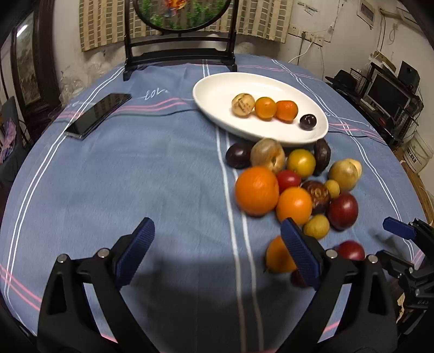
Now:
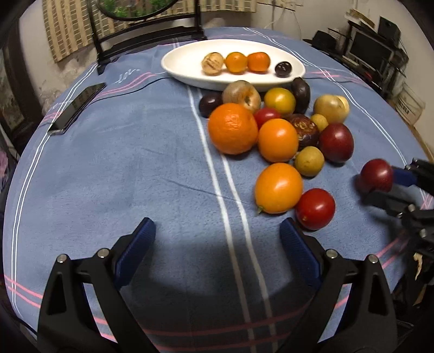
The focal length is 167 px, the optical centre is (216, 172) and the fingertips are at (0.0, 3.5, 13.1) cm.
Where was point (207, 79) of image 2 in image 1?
[237, 126]
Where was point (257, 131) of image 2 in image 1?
[278, 196]
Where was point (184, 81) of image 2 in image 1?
[214, 122]
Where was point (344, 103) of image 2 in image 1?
[358, 169]
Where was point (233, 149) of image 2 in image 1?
[254, 211]
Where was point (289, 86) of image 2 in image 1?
[312, 147]
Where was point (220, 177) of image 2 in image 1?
[238, 234]
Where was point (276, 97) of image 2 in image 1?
[300, 159]
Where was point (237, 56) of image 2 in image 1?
[268, 102]
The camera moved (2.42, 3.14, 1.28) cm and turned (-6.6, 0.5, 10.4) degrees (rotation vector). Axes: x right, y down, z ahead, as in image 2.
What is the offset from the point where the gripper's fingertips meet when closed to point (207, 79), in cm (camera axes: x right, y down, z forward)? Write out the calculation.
Match in image 1: (237, 126)
Lens distortion: too large to triangulate
Depth ~ 17.9 cm
Right of the camera ~ -1.2 cm
Down from the camera ~ -11.2 cm
From the fingertips = (right, down, depth) - fingertips = (-1.2, -11.2, 17.9) - (0.0, 3.5, 13.1) = (-1.2, -14.7, 4.8) cm
Between the fingers? no
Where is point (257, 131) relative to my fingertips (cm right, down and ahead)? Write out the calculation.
Match in image 1: (278, 196)
Lens distortion: too large to triangulate
Depth ~ 13.9 cm
Right of the camera ~ 3.5 cm
Down from the camera ~ -3.6 cm
From the fingertips = (right, down, depth) - fingertips = (3.5, -3.6, 13.9) - (0.0, 3.5, 13.1) = (3.5, -7.1, 0.8) cm
Between the fingers? no
